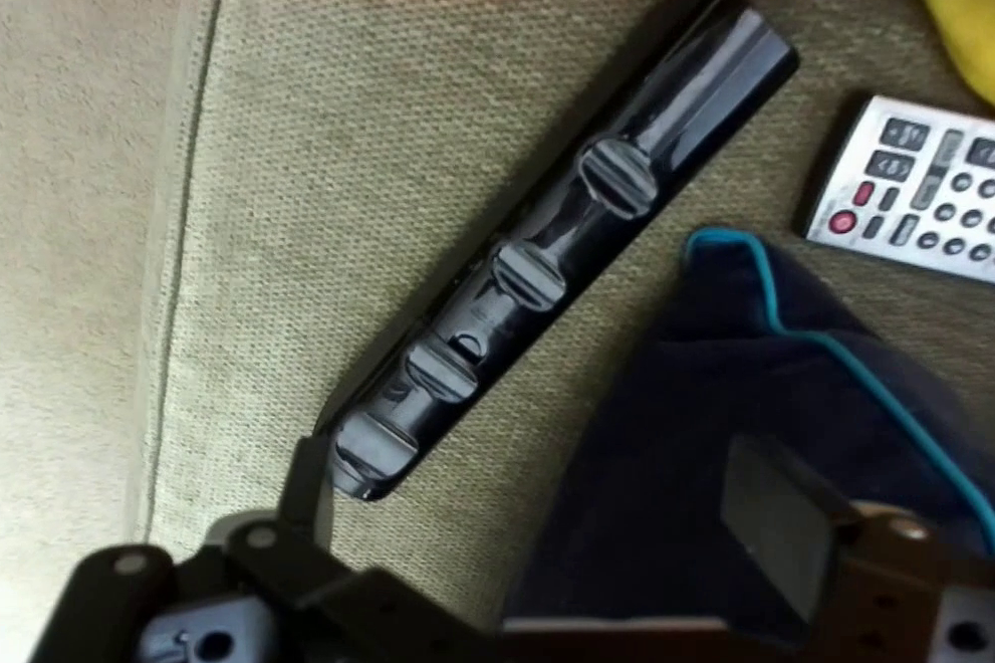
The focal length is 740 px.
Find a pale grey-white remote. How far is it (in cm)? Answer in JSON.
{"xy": [934, 194], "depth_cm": 25.3}
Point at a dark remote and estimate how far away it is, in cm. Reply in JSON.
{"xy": [556, 243], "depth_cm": 26.0}
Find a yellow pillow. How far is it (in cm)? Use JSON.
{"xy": [993, 46], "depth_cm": 23.1}
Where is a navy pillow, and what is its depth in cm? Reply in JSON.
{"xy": [653, 480], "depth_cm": 23.3}
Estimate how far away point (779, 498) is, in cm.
13.7
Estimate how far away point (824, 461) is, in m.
0.201
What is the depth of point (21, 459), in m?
0.976
